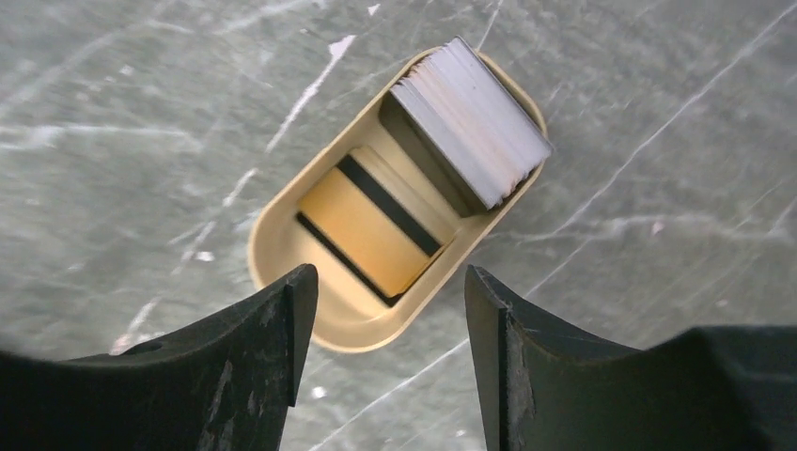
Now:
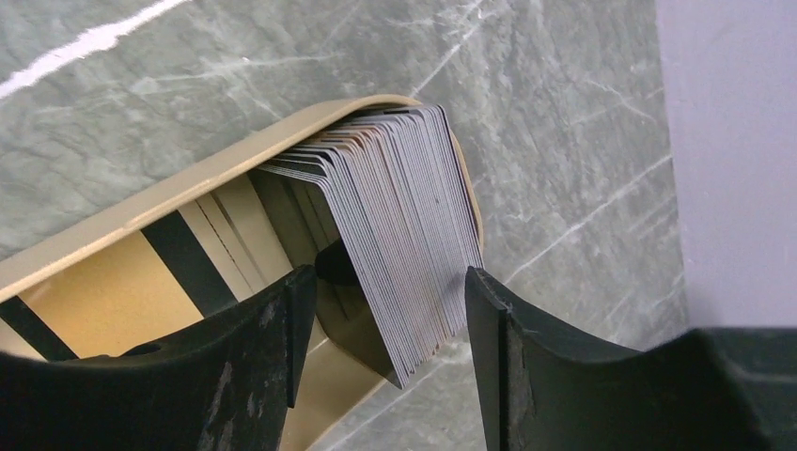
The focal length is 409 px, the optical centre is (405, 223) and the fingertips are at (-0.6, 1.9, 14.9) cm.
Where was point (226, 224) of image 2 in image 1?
[381, 162]
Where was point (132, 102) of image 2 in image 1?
[329, 113]
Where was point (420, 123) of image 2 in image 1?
[446, 49]
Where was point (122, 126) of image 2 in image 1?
[328, 125]
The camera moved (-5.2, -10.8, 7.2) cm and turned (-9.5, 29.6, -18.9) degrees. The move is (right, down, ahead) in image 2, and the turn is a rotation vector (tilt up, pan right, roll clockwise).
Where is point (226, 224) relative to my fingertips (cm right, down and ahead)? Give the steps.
Match in image 1: (381, 162)
Lens distortion: small
Without the rotation = (381, 162) rotated by (9.5, -29.6, 18.9) degrees = (179, 27)
Disparity in y = 27 − 224 = -197 px
Pixels from centre = 27 − 223 = -196 px
Depth = (focal length × move down − pixels from centre × move ahead) / disparity = (409 × (-10.8) − (-196) × 7.2) / (-197) = (-4417.2 − (-1411.2)) / (-197) = -3006 / (-197) = 15.3 cm
Right of the camera = (x − centre x) × depth / focal length = (226 − 405) × 15.3 / 409 = -6.7 cm
Down from the camera = (y − centre y) × depth / focal length = (224 − 223) × 15.3 / 409 = 0.0 cm
From the fingertips = (right, down, depth) − fingertips = (-6.7, 0.0, 15.3) − (-0.6, 1.9, 14.9) = (-6.1, -1.9, 0.4) cm
Is that point where the fingertips would close? no
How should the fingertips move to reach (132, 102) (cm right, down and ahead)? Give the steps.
Match in image 1: (329, 113)
Lens distortion: small
Without the rotation = (329, 113) rotated by (9.5, -29.6, 18.9) degrees = (122, -73)
Disparity in y = -73 − 102 = -175 px
Pixels from centre = -73 − 223 = -296 px
Depth = (focal length × move down − pixels from centre × move ahead) / disparity = (409 × (-10.8) − (-296) × 7.2) / (-175) = (-4417.2 − (-2131.2)) / (-175) = -2286 / (-175) = 13.1 cm
Right of the camera ≈ -8.9 cm
Down from the camera ≈ -3.9 cm
From the fingertips = (right, down, depth) − fingertips = (-8.9, -3.9, 13.1) − (-0.6, 1.9, 14.9) = (-8.3, -5.8, -1.8) cm
Is that point where the fingertips would close? no
